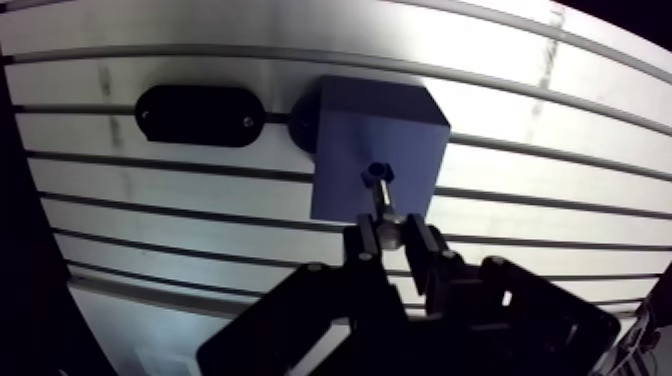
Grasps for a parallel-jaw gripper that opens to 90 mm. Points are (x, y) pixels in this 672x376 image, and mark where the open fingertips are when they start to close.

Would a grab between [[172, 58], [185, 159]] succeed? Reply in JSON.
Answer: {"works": true}

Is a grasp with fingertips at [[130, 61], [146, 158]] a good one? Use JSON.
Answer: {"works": false, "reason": "slips"}

